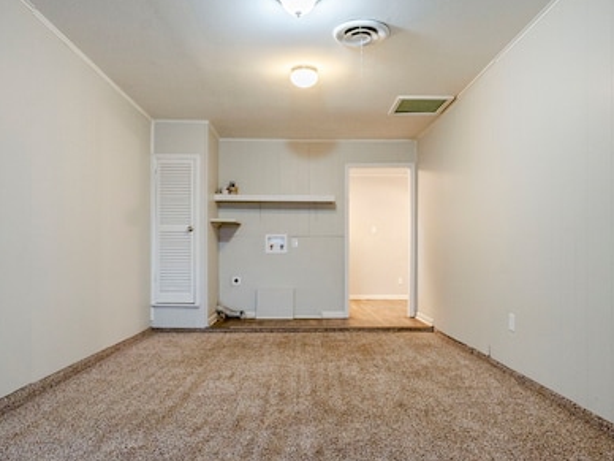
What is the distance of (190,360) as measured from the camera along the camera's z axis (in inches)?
135

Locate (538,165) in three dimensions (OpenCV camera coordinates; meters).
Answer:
(1.43, -0.39, 2.67)

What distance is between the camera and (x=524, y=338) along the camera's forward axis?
2797 mm

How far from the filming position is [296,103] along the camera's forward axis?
14.3ft

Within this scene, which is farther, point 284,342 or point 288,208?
point 288,208

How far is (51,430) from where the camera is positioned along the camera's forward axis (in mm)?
2034

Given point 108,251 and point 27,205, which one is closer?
point 27,205

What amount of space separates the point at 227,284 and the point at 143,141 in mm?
2034

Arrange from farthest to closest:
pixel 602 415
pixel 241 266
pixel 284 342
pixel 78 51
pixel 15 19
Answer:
pixel 241 266, pixel 284 342, pixel 78 51, pixel 15 19, pixel 602 415

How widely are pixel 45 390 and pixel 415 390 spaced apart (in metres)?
2.29

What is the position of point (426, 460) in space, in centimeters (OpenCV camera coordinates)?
(49, 94, 171)

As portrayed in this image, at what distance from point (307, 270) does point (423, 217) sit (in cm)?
162

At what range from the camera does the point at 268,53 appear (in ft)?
10.6

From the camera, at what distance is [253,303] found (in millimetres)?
5578

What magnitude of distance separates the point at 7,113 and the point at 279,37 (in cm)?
171

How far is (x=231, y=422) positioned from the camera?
213 cm

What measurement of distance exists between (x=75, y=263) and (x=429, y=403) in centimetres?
257

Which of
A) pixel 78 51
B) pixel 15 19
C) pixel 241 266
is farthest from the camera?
pixel 241 266

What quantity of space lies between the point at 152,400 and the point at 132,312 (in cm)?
190

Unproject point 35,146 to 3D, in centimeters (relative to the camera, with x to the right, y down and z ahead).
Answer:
(-164, -50, 265)

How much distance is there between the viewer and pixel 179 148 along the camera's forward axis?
15.9 ft

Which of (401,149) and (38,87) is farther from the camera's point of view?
(401,149)

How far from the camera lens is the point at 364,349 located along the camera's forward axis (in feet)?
12.7
